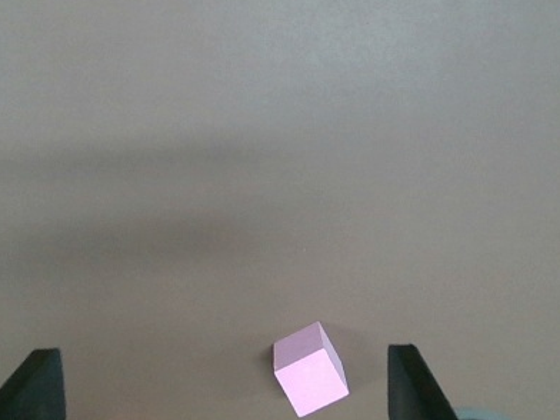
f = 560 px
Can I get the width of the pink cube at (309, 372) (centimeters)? 6.7
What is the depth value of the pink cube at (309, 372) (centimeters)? 57.7
